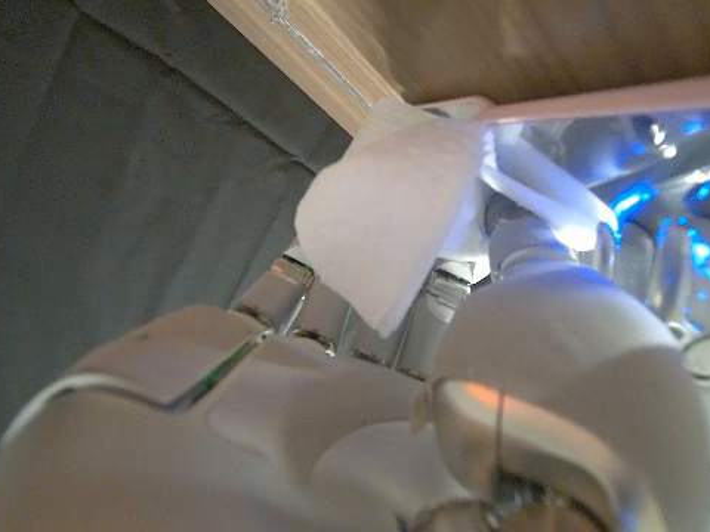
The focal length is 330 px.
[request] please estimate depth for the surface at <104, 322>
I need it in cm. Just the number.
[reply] 52.0
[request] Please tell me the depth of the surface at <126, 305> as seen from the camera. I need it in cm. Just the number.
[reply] 51.7
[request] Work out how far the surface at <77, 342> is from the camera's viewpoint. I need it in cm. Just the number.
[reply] 52.3
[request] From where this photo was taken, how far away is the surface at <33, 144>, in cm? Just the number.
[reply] 44.4
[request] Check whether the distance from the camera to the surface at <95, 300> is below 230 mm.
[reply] No.
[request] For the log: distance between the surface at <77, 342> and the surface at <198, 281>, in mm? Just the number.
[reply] 186
